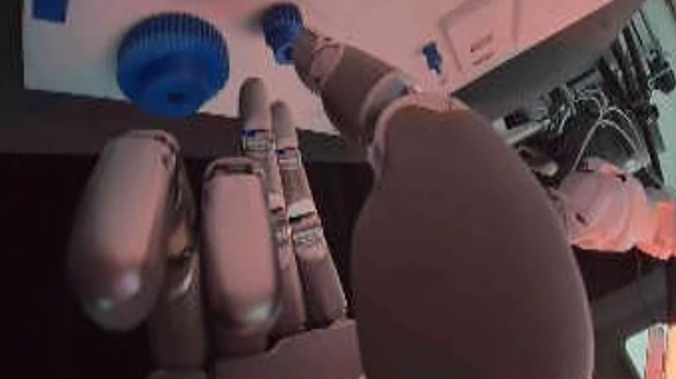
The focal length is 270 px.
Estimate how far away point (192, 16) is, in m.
0.11
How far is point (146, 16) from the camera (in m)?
0.10
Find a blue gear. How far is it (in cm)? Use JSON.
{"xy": [174, 60], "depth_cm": 11.0}
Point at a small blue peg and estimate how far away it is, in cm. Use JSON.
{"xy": [282, 24], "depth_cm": 12.5}
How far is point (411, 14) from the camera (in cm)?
16.9
